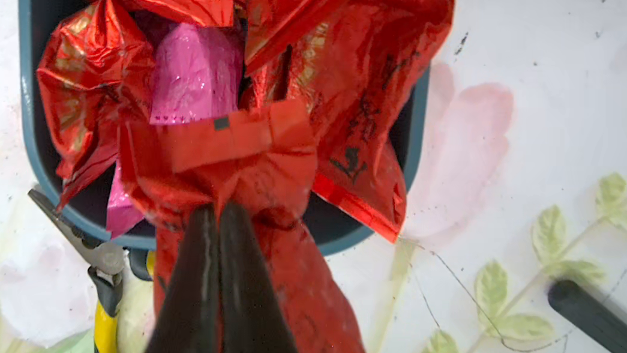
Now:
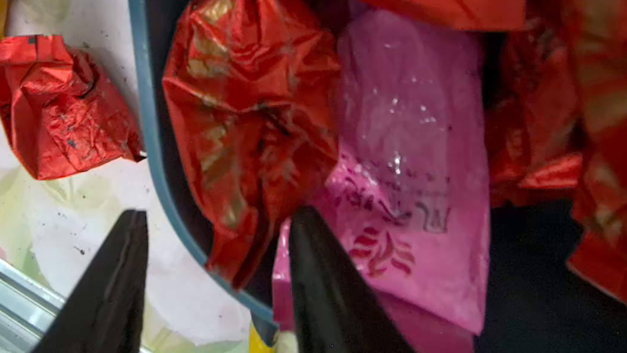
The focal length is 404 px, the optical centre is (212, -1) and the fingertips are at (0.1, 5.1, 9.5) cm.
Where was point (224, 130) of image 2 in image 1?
[77, 101]
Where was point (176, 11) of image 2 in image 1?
[51, 27]
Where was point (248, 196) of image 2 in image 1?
[88, 128]
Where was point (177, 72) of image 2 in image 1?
[48, 65]
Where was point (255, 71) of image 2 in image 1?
[101, 67]
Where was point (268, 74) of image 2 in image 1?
[109, 69]
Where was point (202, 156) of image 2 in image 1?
[61, 116]
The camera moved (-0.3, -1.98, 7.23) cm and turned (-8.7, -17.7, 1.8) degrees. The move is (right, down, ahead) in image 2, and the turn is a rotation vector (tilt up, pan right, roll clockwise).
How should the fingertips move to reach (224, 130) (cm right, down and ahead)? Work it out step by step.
Same point in image 1: (77, 101)
Lens distortion: small
Without the rotation = (77, 101) rotated by (8.7, 17.7, -1.8) degrees = (210, 36)
Parallax in y = 36 − 130 = -94 px
Pixels from centre = 36 − (-1) = 37 px
Depth = (focal length × move down − pixels from centre × move ahead) ÷ parallax = (404 × (-1.98) − 37 × 7.23) ÷ (-94) = (-799.92 − 267.51) ÷ (-94) = -1067.43 ÷ (-94) = 11.4 cm
Right of the camera ≈ 0.3 cm
Down from the camera ≈ 3.4 cm
Offset = (right, down, depth) − fingertips = (0.3, 3.4, 11.4) − (0.1, 5.1, 9.5) = (0.2, -1.7, 1.9) cm
Would the fingertips close on that exact spot? no
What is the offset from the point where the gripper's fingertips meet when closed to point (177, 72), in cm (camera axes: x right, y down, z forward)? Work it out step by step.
Same point in image 1: (48, 65)
Lens distortion: small
Without the rotation = (48, 65) rotated by (8.7, 17.7, -1.8) degrees = (183, 3)
Parallax in y = 3 − 72 = -69 px
Pixels from centre = 3 − (-1) = 4 px
Depth = (focal length × move down − pixels from centre × move ahead) ÷ parallax = (404 × (-1.98) − 4 × 7.23) ÷ (-69) = (-799.92 − 28.92) ÷ (-69) = -828.84 ÷ (-69) = 12.0 cm
Right of the camera ≈ -1.1 cm
Down from the camera ≈ 2.0 cm
Offset = (right, down, depth) − fingertips = (-1.1, 2.0, 12.0) − (0.1, 5.1, 9.5) = (-1.2, -3.1, 2.5) cm
Would the fingertips close on that exact spot? no
